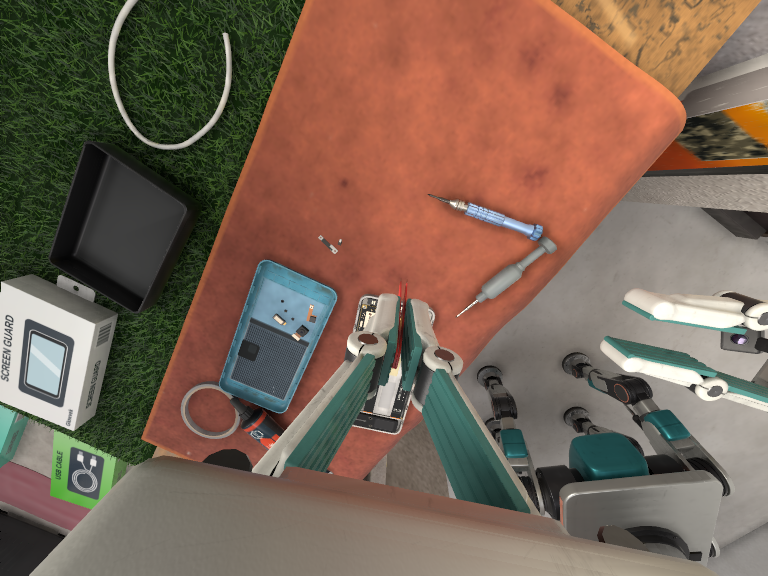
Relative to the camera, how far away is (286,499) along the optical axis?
0.043 m

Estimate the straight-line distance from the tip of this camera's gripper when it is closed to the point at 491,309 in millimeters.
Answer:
131

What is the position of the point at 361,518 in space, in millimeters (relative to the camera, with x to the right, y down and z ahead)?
(-3, 34, 43)

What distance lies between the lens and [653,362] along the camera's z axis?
18.3 centimetres

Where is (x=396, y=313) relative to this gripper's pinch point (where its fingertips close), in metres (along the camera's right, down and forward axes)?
(-0.003, -0.008, -0.014)

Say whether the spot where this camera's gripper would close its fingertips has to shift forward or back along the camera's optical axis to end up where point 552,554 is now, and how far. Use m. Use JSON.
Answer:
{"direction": "back", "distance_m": 0.127}

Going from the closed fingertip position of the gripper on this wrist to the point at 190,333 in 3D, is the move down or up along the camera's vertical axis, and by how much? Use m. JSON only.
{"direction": "down", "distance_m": 0.024}

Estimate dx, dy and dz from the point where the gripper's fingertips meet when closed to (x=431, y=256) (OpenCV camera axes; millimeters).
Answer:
(32, -49, 81)

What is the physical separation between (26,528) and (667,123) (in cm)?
99.6

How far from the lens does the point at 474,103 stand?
0.213 meters

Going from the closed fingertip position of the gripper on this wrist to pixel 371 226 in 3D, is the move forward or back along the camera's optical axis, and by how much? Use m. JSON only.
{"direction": "forward", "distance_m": 0.075}

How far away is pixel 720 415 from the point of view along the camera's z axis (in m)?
1.172

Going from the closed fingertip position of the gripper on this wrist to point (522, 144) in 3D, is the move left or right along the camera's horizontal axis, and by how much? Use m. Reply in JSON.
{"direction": "right", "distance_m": 0.095}

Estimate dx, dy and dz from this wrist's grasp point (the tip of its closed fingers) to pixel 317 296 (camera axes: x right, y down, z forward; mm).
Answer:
(-71, -14, 100)

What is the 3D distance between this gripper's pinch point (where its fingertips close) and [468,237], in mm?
117

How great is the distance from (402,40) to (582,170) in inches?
6.41

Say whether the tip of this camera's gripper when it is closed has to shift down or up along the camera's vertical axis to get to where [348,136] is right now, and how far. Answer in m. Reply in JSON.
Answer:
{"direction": "up", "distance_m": 0.139}

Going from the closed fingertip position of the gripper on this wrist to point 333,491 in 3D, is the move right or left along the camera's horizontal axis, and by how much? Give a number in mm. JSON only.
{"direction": "left", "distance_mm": 17}

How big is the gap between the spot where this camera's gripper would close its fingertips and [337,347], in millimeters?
136

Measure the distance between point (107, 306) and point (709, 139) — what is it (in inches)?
26.03
